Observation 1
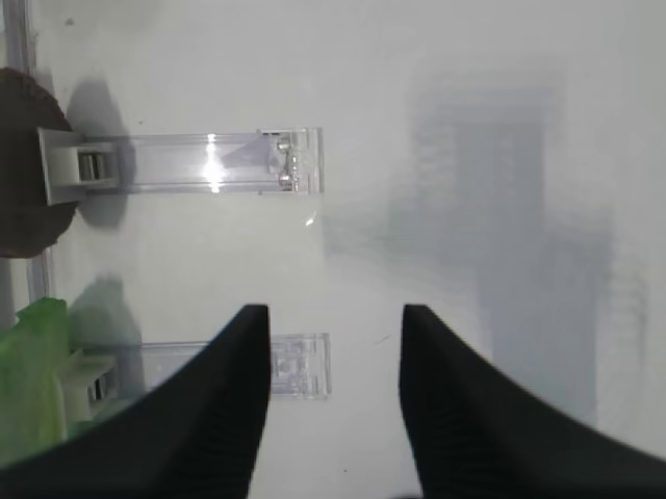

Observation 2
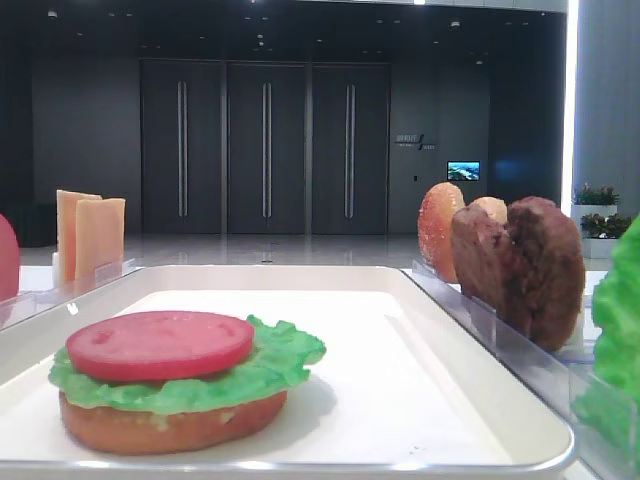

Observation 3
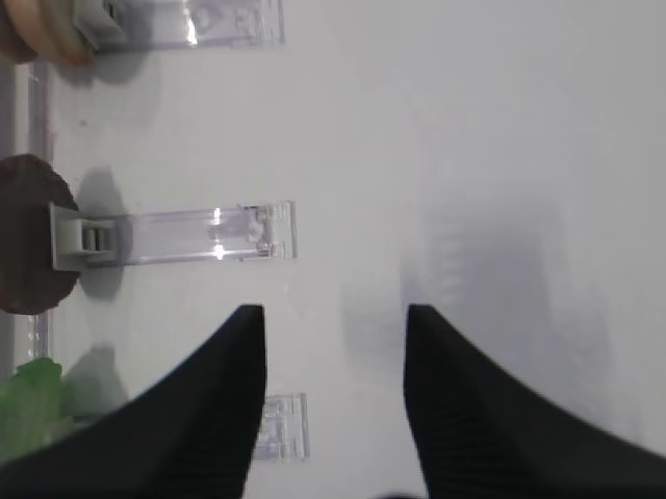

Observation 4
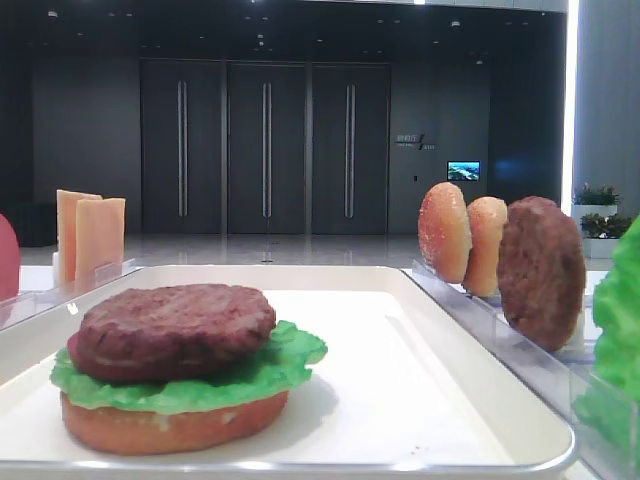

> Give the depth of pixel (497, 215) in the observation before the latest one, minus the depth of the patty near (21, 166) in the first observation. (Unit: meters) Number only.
0.094
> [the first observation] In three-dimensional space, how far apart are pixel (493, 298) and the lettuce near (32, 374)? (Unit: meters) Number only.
0.250
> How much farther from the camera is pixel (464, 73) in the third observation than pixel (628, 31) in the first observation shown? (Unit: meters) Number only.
0.059
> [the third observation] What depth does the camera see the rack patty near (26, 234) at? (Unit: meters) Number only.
0.277
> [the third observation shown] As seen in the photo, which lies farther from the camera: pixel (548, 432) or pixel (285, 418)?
pixel (285, 418)
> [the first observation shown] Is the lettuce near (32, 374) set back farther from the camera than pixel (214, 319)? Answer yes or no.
no
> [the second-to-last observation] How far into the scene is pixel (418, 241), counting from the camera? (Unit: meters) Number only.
0.335
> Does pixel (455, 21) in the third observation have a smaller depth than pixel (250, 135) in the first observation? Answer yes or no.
no
